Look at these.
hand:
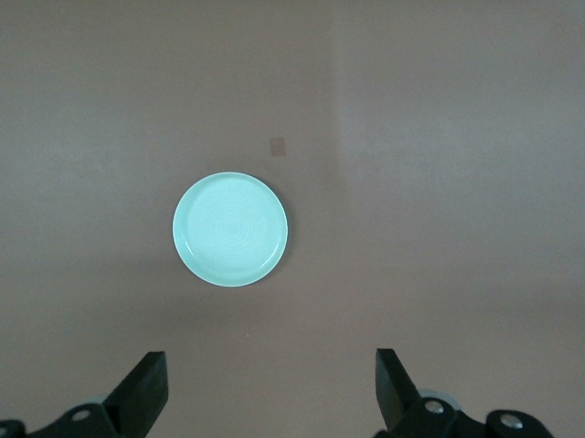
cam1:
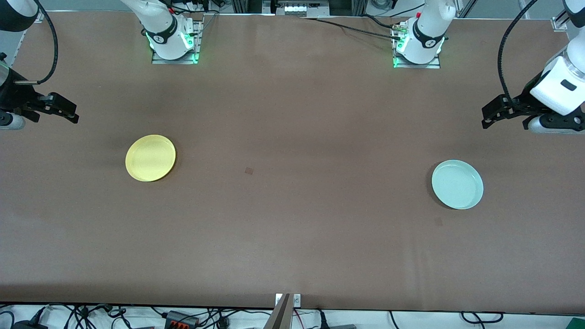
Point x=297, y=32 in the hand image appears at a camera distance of 0.56 meters.
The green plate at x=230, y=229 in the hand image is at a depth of 0.58 meters.
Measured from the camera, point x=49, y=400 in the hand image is 0.61 meters away.
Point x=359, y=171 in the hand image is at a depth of 0.57 meters.
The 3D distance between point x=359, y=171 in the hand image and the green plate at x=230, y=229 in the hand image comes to 0.23 meters.
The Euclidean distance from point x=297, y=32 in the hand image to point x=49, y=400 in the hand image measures 0.75 meters.
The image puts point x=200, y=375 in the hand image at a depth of 0.60 meters.
